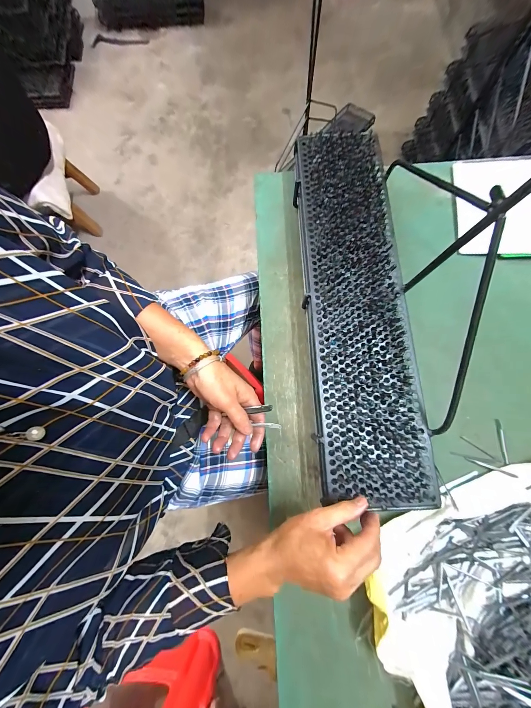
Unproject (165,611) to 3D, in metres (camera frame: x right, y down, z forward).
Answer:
(-0.101, 0.261, 0.250)

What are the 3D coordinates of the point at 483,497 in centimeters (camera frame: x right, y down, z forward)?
(32.3, 21.2, 36.6)

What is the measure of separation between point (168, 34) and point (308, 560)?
97.63 inches

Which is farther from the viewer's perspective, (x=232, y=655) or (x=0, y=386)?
(x=232, y=655)

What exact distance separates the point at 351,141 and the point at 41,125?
1345mm

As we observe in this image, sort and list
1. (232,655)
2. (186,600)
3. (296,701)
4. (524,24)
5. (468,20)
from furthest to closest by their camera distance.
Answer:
(468,20) > (232,655) > (524,24) > (296,701) > (186,600)

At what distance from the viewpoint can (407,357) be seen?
1.153 feet

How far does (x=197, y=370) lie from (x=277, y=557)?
0.218m

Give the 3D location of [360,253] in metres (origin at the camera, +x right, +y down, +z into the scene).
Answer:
(0.147, -0.156, 0.383)

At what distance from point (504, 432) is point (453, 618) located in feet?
0.887

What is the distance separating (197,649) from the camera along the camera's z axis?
863mm

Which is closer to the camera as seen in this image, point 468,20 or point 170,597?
point 170,597

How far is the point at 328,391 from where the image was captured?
13.71 inches

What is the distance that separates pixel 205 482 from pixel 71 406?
286mm

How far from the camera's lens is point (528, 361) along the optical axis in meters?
0.408

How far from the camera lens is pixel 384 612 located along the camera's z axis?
0.964 feet

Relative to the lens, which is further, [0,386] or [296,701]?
[296,701]

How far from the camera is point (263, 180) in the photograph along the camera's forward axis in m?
0.508

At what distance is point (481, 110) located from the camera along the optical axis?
795 millimetres

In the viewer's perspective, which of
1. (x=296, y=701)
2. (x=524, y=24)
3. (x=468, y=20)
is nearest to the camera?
(x=296, y=701)

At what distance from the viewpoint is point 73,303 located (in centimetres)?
21.1

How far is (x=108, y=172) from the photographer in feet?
4.629

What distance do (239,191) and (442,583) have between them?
1.524 metres
